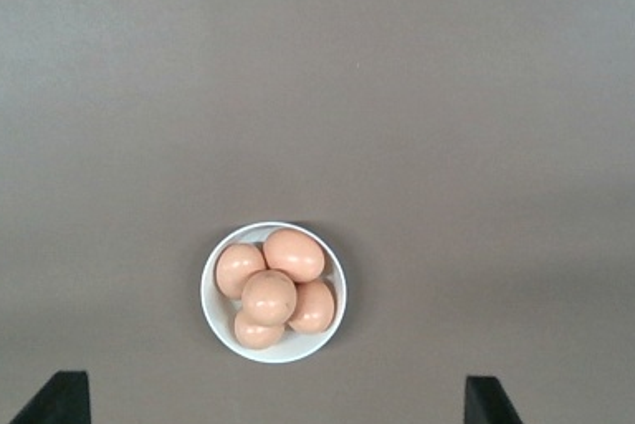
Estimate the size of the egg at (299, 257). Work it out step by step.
Physical size ≈ 5.0 cm
Edges: (267, 239), (322, 270)
Apparent size = √((322 - 267)² + (270 - 239)²) = 63 px
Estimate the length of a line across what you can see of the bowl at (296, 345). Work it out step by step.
Physical size ≈ 12.1 cm
Edges: (200, 293), (346, 293)
Apparent size = 346 - 200 = 146 px
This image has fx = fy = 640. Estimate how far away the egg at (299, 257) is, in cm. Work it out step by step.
Distance = focal length · physical size / apparent size = 640 · 5.0 / 63 = 50.8 cm
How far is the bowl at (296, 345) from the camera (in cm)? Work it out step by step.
Distance = focal length · physical size / apparent size = 640 · 12.1 / 146 = 53.0 cm
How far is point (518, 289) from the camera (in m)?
0.560
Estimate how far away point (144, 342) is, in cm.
57.7
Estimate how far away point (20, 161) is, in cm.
55.9
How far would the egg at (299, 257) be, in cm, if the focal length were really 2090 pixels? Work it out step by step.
Distance = focal length · physical size / apparent size = 2090 · 5.0 / 63 = 165.9 cm
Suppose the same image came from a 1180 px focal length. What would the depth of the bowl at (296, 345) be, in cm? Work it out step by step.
Distance = focal length · physical size / apparent size = 1180 · 12.1 / 146 = 97.8 cm
